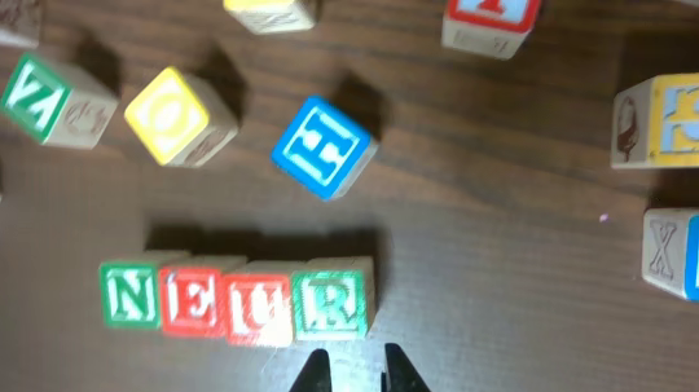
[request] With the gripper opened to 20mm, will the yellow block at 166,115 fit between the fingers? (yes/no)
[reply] No
